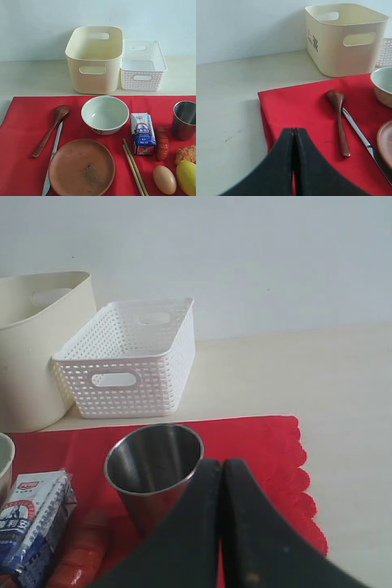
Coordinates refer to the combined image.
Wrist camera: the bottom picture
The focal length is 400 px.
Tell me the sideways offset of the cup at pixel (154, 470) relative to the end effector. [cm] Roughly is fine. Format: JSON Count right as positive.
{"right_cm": -6}
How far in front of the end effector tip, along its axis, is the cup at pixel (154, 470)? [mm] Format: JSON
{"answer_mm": 208}
